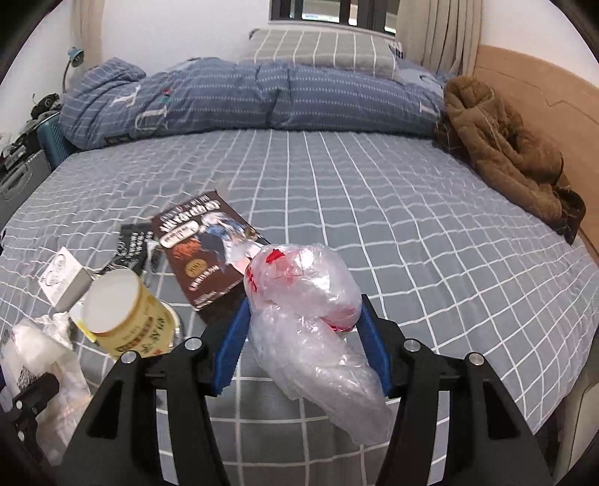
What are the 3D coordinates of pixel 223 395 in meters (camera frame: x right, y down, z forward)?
(-0.065, 0.120, 0.146)

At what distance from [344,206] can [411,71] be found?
850 millimetres

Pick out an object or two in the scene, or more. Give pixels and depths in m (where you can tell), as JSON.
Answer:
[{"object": "pillow", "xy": [322, 52], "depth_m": 0.632}, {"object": "wooden headboard", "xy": [542, 97]}, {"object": "brown coat", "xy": [501, 149]}, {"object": "crumpled clear plastic bag", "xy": [311, 299]}]

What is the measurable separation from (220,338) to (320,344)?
0.125 ft

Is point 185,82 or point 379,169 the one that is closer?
point 379,169

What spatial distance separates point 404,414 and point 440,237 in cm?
32.1

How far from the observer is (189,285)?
17.4 centimetres

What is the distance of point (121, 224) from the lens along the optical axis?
0.289 m

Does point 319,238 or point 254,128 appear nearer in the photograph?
point 319,238

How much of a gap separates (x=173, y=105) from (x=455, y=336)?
86.4 centimetres

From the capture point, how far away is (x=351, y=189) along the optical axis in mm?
392

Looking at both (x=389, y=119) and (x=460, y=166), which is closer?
(x=460, y=166)

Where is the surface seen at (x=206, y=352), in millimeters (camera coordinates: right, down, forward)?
(-35, 38, 70)

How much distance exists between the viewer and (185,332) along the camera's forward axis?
0.186 m

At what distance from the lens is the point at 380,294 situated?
23.7 centimetres

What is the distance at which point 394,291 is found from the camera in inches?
9.45

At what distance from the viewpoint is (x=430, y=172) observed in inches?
19.75

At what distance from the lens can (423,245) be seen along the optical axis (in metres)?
0.294
